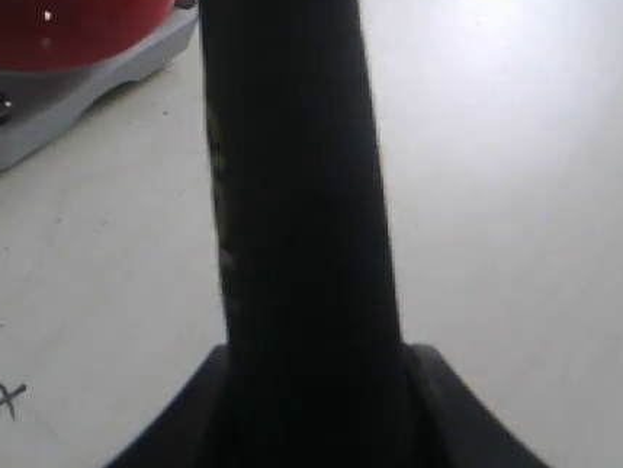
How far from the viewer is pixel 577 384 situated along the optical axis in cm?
27.0

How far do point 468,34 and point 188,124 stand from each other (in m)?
0.145

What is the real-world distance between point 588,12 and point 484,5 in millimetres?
71

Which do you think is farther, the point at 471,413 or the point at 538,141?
the point at 538,141

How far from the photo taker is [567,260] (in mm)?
291

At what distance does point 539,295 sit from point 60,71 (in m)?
0.190

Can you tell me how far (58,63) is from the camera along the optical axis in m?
0.180

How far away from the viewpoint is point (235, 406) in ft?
0.312

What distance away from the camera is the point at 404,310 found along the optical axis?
24.8 centimetres

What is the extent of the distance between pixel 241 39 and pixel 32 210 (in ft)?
0.449

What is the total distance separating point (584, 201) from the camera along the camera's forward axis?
0.308 m

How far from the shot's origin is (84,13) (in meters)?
0.178

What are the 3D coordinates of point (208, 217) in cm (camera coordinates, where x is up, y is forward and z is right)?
(0.5, 22.8, -3.3)

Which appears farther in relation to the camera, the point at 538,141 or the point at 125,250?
the point at 538,141

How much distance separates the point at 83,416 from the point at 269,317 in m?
0.125

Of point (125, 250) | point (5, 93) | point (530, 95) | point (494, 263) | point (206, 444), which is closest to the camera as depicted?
point (206, 444)

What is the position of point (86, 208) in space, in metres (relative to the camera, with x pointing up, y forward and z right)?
(0.008, 0.212, -0.066)

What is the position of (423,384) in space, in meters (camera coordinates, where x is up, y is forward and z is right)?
(-0.021, 0.100, 0.016)

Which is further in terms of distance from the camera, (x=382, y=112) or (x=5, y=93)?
(x=382, y=112)

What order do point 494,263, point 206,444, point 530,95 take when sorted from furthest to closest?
1. point 530,95
2. point 494,263
3. point 206,444

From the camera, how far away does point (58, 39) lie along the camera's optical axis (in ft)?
0.583

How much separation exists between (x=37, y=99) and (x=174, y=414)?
12.5 centimetres

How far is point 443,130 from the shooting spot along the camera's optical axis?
0.941 feet
